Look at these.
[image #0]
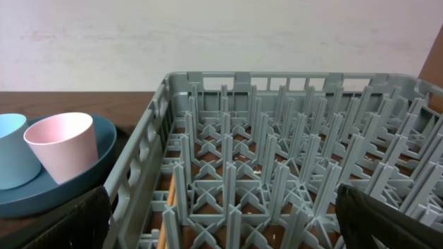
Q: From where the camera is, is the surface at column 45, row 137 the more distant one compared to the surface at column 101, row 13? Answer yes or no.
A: no
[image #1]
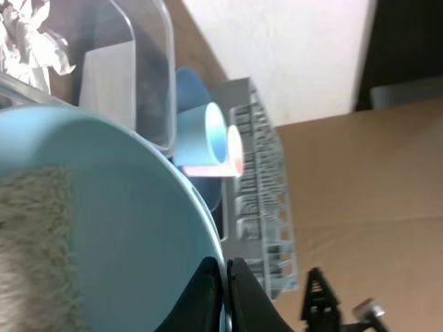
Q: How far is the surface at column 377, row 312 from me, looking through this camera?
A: 49.6 cm
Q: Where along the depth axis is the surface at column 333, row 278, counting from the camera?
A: 104.6 cm
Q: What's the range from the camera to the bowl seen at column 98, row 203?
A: 12.4 cm
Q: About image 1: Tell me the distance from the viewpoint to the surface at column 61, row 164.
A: 12.1 cm
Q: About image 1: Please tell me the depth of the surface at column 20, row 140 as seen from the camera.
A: 10.7 cm
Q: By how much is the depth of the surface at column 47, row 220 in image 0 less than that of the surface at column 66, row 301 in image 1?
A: 6.1 cm
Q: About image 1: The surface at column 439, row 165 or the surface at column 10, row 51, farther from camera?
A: the surface at column 439, row 165
